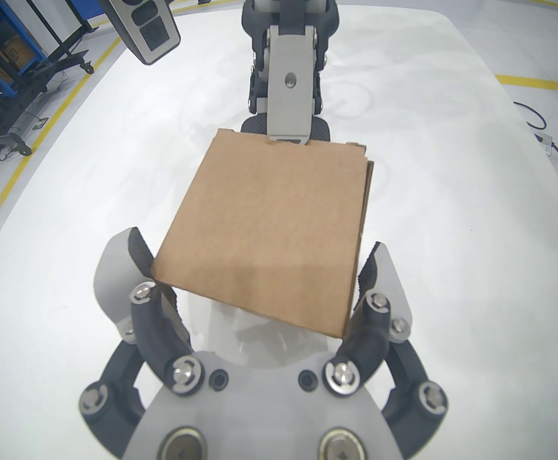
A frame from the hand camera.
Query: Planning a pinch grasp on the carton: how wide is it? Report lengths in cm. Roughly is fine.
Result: 9 cm
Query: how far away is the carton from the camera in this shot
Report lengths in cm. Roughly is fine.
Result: 10 cm
